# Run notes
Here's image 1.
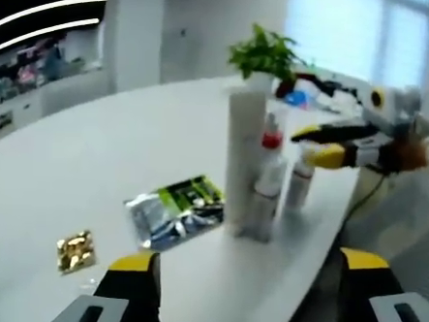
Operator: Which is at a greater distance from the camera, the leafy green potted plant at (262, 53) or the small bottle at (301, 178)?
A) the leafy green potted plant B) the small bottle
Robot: A) the leafy green potted plant
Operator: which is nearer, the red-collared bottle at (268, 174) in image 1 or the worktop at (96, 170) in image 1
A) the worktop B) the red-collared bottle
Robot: B) the red-collared bottle
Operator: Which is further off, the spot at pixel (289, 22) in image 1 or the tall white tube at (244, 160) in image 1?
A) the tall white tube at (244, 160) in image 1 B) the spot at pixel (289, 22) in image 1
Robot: B) the spot at pixel (289, 22) in image 1
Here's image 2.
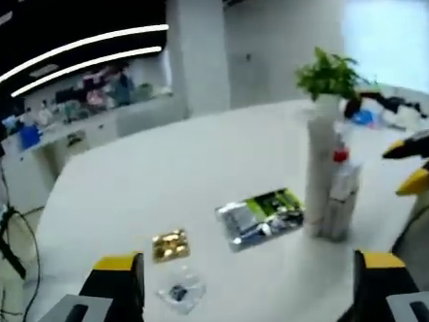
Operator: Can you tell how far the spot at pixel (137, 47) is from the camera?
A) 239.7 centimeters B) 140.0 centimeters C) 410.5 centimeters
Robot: C) 410.5 centimeters
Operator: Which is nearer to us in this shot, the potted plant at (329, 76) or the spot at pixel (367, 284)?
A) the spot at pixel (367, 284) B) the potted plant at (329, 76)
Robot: A) the spot at pixel (367, 284)
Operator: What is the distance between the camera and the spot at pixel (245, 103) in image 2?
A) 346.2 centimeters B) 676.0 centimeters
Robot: A) 346.2 centimeters
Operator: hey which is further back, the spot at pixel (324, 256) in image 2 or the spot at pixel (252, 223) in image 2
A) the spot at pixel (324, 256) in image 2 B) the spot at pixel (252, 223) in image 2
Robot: B) the spot at pixel (252, 223) in image 2
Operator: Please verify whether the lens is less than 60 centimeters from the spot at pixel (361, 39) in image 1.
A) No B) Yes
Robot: A) No
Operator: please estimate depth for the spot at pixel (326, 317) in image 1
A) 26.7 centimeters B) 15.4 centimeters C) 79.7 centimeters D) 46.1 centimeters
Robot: B) 15.4 centimeters
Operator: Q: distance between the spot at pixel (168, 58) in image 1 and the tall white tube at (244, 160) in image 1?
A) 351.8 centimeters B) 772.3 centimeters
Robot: A) 351.8 centimeters
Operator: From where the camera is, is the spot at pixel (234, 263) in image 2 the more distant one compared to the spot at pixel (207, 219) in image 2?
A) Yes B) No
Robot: B) No
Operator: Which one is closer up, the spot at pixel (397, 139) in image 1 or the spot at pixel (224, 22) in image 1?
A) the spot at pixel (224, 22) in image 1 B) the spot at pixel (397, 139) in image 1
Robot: B) the spot at pixel (397, 139) in image 1
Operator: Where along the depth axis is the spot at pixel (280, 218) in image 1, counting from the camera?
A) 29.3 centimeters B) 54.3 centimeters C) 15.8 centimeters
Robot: A) 29.3 centimeters
